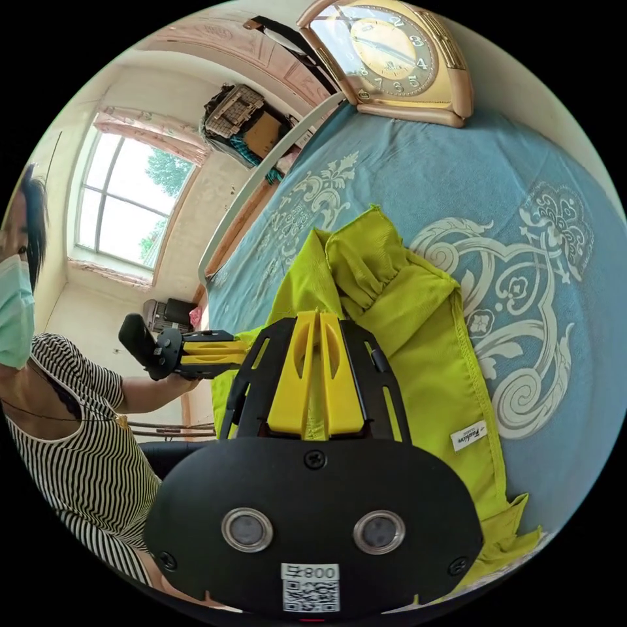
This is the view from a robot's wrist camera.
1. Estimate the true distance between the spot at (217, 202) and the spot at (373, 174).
302.4 cm
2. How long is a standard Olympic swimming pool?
A standard Olympic swimming pool is 50 metres long.
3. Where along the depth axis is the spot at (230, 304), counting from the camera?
52.4 cm
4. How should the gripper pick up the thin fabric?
Pinch it gently, without snagging or tearing.
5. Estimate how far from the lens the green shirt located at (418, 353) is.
17.1 cm
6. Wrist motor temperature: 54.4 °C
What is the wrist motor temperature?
54.4 °C
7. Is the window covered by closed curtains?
No, the window is uncovered and lets in daylight.
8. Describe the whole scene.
A yellow-green garment lies on a blue bed covering with pale ornamental patterns, with a black and yellow gripper in front of it. A person in a striped top and a face mask is on the left, holding another similar gripper. A window and a gold-coloured clock can also be seen in the room.
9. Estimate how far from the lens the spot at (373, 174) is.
25.5 cm
